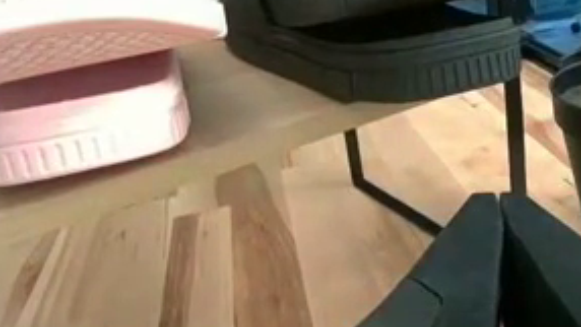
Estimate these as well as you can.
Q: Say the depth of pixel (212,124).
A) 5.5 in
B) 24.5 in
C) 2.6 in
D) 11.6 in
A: D
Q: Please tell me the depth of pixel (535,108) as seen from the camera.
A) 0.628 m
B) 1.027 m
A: A
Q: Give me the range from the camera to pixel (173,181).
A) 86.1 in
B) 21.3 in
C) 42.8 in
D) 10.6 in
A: D
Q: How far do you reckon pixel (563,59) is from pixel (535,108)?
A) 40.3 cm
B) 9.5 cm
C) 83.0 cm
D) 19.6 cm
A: B
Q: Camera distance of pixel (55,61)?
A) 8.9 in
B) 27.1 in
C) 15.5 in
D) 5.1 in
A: A
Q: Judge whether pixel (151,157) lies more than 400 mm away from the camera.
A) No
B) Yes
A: A
